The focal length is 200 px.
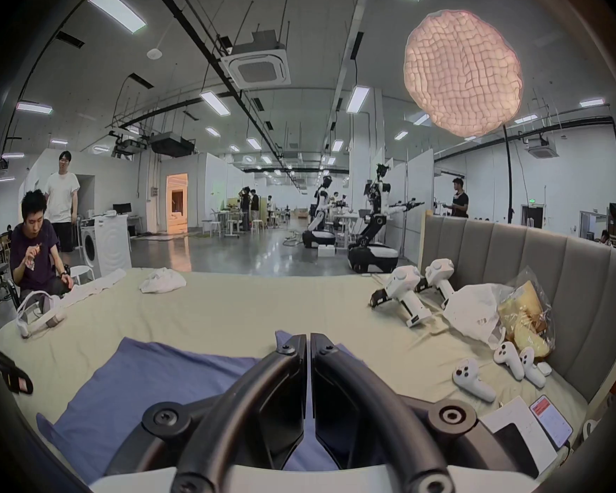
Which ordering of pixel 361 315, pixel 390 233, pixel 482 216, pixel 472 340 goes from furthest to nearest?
pixel 482 216, pixel 390 233, pixel 361 315, pixel 472 340

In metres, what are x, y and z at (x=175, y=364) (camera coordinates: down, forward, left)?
(0.280, 0.357, 0.319)

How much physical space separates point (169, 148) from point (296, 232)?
213.53 inches

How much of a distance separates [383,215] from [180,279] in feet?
8.072

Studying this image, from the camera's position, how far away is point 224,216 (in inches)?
245.40

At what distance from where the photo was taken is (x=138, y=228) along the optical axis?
5.506m

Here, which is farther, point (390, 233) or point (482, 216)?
point (482, 216)

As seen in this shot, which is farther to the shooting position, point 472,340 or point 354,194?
point 354,194

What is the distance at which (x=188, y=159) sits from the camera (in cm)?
604.3

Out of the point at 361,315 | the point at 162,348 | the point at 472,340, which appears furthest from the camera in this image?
the point at 361,315

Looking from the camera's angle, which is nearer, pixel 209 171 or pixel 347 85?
pixel 347 85

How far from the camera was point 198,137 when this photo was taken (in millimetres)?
6104

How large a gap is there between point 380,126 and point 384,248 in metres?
4.876

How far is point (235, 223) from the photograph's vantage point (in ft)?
20.958

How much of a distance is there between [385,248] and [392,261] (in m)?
0.211

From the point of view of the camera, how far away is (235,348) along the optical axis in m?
0.460

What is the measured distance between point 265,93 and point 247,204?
3871 millimetres

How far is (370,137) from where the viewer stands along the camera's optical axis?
5469 mm

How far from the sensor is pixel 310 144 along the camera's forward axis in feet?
23.676

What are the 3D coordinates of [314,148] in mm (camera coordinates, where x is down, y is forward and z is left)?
(-3852, 7242, -240)

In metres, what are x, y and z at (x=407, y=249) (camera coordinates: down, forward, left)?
(0.042, 3.210, -1.730)

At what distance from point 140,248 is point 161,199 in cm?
304.9

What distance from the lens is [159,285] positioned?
753 millimetres
